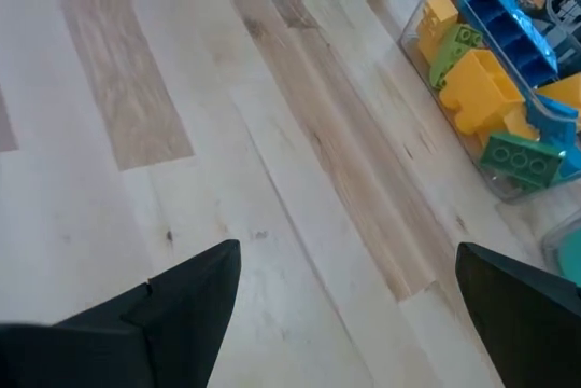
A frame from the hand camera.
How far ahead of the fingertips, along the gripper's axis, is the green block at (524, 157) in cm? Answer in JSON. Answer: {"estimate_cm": 21.1}
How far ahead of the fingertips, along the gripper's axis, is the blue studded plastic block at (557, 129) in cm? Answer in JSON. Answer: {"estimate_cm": 24.0}
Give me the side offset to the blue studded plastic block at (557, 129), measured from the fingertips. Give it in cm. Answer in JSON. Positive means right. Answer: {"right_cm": 22.1}
